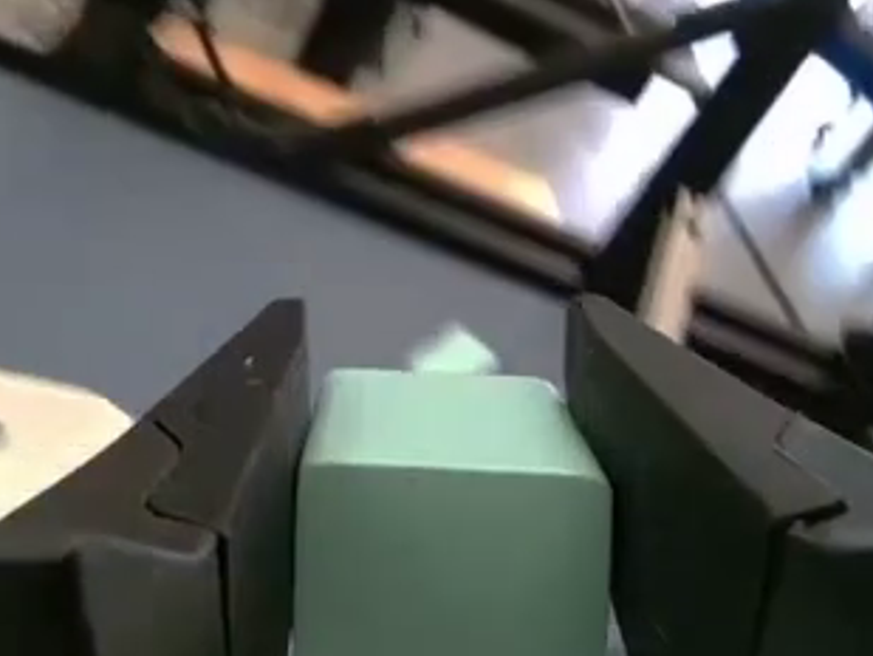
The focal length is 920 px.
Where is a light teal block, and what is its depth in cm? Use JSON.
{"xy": [447, 496], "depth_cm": 8.0}
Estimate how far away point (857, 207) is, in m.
4.11
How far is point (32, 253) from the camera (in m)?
0.42
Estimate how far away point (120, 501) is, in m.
0.06
